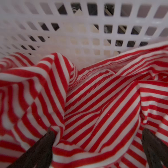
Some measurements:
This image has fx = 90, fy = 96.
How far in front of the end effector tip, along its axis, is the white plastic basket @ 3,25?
~4.6 cm

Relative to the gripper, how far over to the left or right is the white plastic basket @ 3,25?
9.2 cm left

